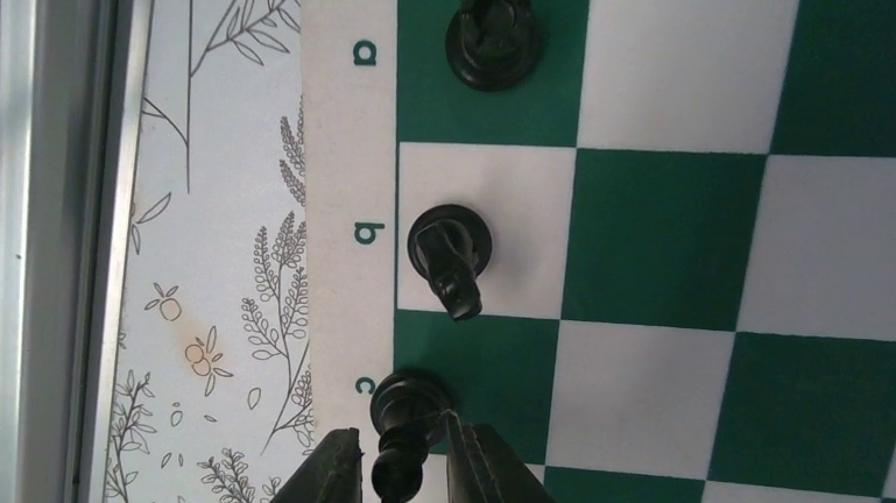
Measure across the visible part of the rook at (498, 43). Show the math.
Actual span ≈ 1.9 cm
Edge pixels: (445, 43), (542, 43)
Span in the image = 542 - 445 = 97 px
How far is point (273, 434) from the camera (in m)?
0.131
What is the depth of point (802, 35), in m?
0.093
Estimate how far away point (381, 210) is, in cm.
11.2
